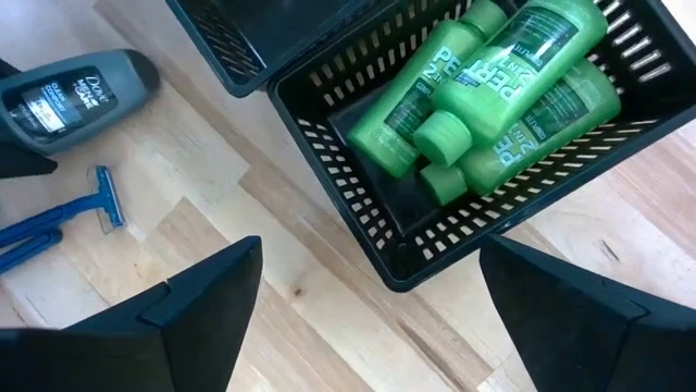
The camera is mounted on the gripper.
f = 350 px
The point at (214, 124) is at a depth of 22.1 cm.
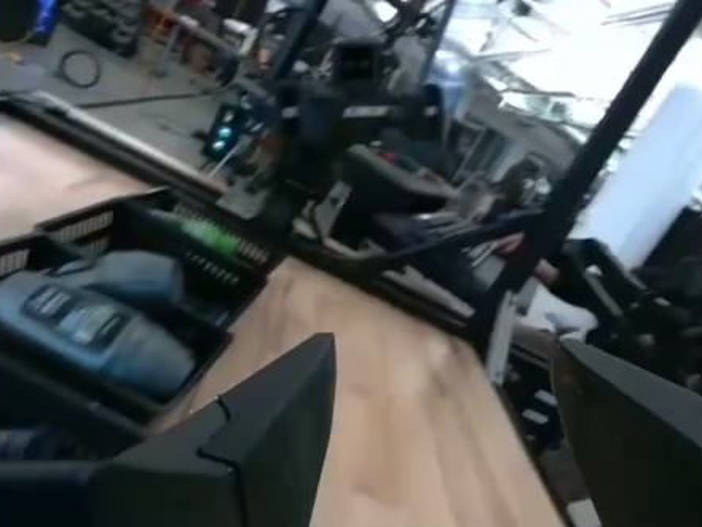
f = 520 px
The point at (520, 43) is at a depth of 434.4 cm.
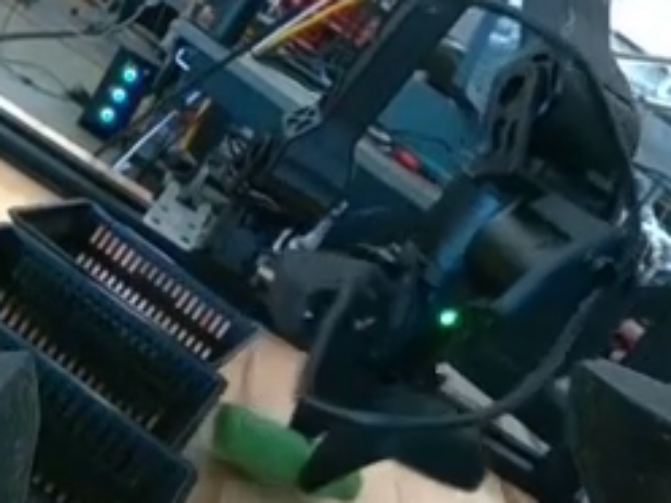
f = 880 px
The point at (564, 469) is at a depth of 85.2 cm.
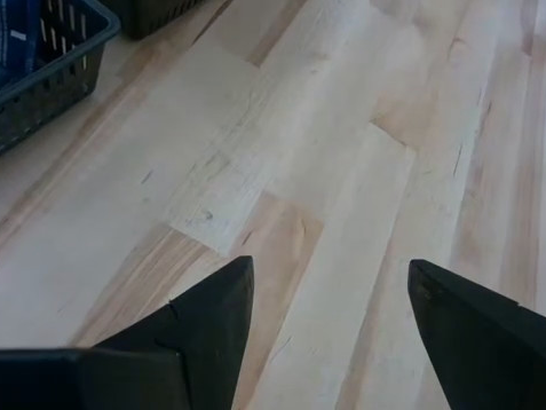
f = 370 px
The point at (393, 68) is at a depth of 30.3 cm.
